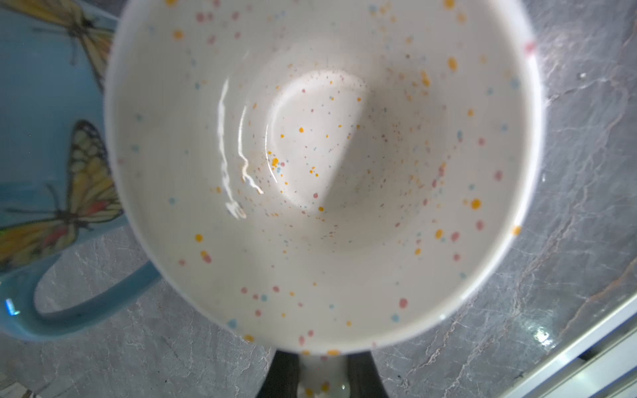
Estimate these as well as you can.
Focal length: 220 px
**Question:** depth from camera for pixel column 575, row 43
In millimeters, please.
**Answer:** 106

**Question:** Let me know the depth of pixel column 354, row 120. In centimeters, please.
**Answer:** 11.9

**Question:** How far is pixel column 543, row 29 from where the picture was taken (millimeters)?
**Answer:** 107

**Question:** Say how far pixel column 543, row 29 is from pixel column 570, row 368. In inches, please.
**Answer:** 7.8

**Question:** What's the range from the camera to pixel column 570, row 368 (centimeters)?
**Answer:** 15.0

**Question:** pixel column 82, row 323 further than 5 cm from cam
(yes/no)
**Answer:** Yes

